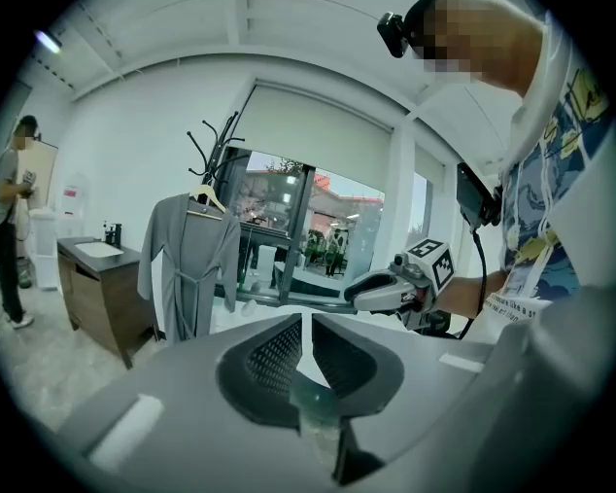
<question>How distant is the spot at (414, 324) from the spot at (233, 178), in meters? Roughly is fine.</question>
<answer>It's about 1.5 m.</answer>
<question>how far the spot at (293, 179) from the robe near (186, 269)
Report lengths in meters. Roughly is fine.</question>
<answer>Roughly 1.1 m.</answer>
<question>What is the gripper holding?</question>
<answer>Nothing that can be clearly seen.</answer>
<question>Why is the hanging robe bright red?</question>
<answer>It isn't red; it's grey.</answer>
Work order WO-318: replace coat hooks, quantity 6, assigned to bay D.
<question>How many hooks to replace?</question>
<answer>The work order calls for 6 coat hooks to be replaced.</answer>
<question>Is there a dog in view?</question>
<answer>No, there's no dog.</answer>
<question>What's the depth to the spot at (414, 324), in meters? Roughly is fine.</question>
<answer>0.2 m from the camera.</answer>
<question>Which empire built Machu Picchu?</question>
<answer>Machu Picchu was built by the Inca Empire.</answer>
